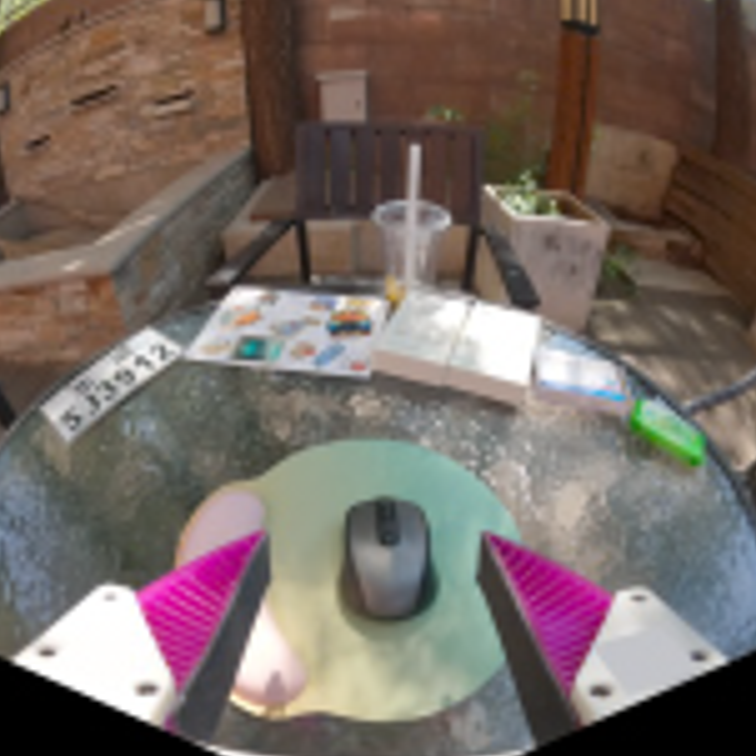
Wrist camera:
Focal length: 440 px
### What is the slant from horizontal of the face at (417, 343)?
3°

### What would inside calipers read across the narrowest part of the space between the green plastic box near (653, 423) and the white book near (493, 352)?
11 cm

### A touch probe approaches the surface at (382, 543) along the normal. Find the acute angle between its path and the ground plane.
76°

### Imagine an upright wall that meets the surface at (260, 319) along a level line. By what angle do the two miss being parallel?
88°

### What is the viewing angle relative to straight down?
49°

